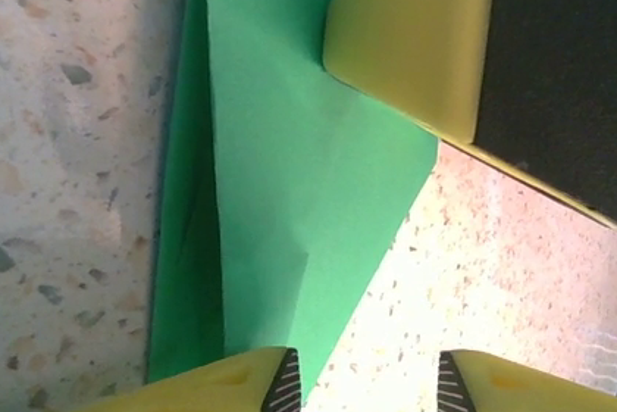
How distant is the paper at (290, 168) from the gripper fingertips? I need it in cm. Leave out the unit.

4.3

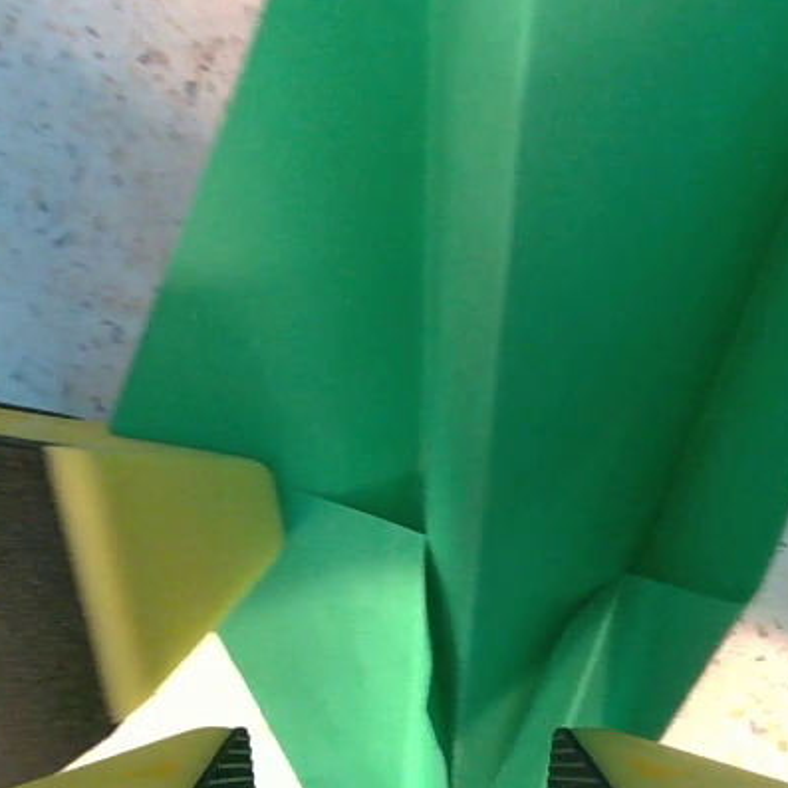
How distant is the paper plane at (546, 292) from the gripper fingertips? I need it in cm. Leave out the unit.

6.7

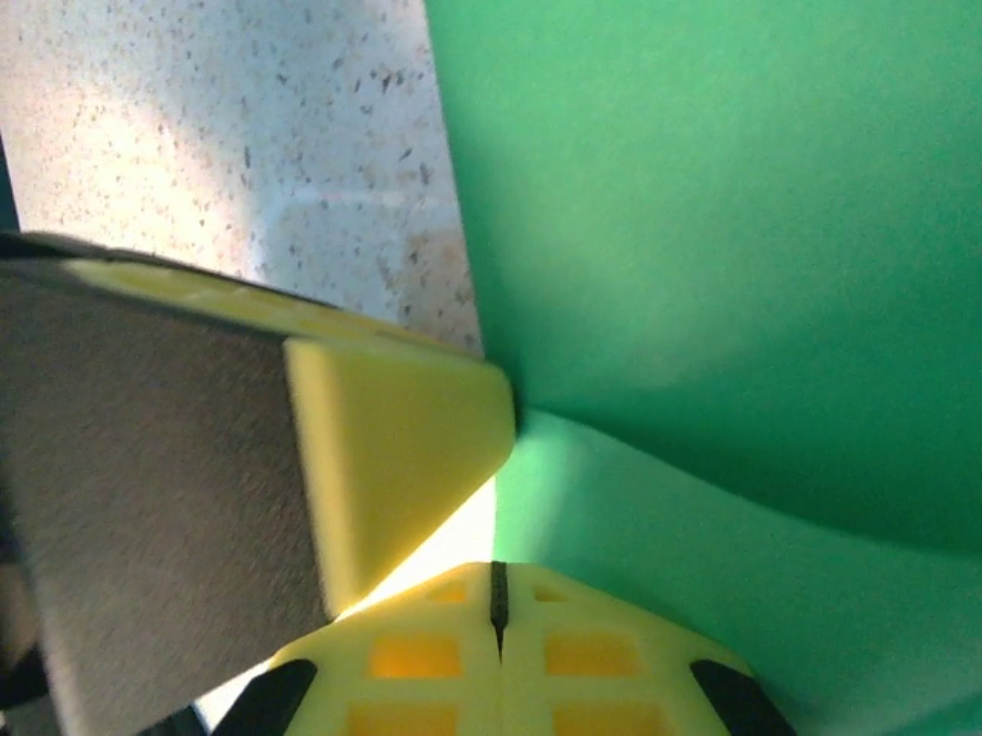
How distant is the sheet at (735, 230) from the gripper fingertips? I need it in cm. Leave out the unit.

6.2

